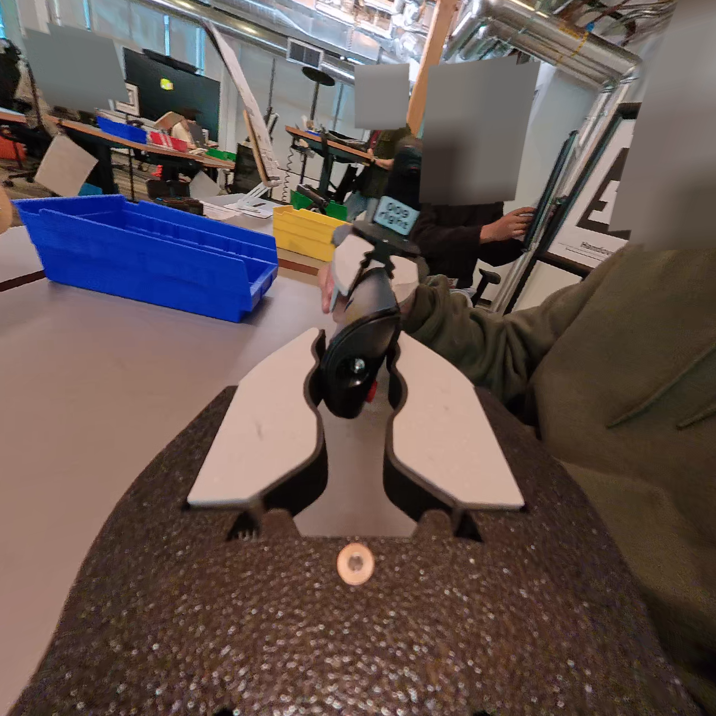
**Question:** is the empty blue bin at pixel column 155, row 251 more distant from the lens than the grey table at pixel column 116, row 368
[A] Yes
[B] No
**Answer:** A

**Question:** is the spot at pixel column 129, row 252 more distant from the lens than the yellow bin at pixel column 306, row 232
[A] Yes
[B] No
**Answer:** B

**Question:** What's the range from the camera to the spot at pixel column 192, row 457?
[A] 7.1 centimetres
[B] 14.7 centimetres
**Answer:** A

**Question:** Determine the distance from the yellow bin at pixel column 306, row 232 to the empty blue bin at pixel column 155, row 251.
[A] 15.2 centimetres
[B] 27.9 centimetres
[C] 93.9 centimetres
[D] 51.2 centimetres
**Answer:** D

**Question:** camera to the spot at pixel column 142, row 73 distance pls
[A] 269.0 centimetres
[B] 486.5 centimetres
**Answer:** B

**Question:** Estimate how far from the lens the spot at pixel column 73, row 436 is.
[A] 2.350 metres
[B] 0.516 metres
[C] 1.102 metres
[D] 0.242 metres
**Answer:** D

